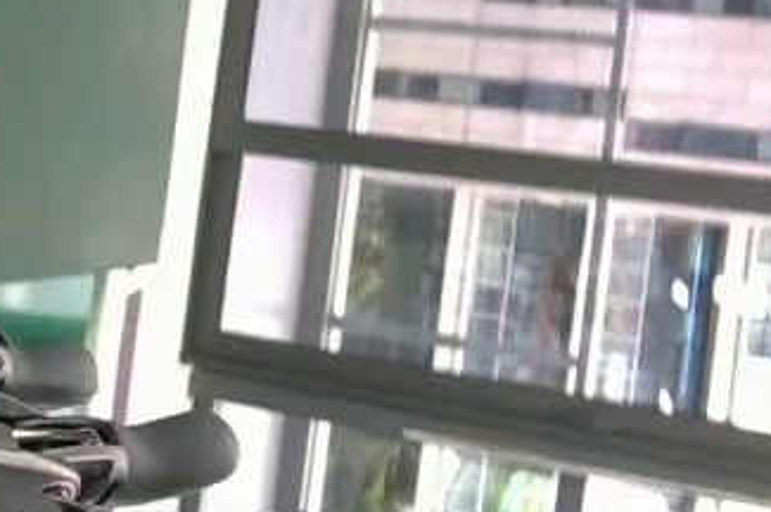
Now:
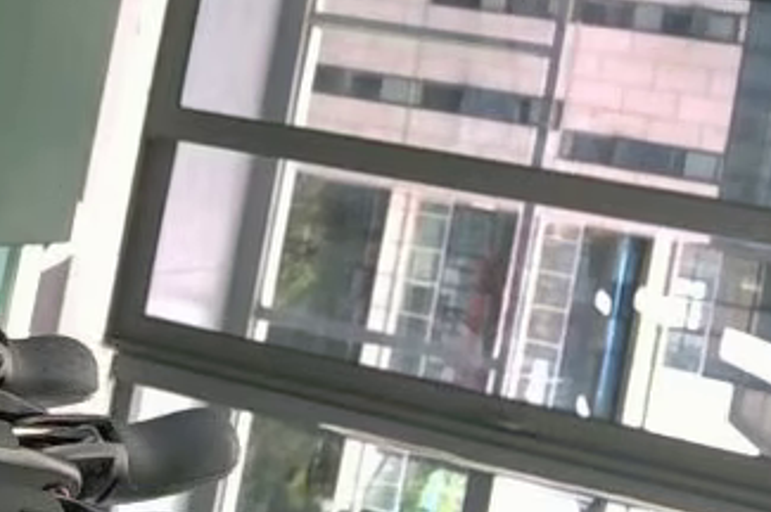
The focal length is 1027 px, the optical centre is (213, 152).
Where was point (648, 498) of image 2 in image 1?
[747, 493]
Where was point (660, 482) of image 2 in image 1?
[755, 477]
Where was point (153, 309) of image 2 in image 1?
[227, 323]
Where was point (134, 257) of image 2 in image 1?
[206, 272]
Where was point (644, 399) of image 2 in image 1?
[729, 391]
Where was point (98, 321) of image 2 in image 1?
[173, 338]
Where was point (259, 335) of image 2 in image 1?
[333, 344]
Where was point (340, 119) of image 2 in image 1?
[400, 122]
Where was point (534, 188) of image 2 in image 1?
[602, 181]
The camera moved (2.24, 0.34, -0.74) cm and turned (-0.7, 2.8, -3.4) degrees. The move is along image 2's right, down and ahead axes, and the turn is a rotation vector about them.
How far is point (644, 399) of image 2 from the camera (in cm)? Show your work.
Match in image 1: (729, 391)
Lens distortion: small
Without the rotation = (729, 391) rotated by (0.7, -2.8, 3.4) degrees = (652, 401)
Parallax in x = 652 - 644 = 8 px, too small to triangulate
Depth: about 194.6 cm
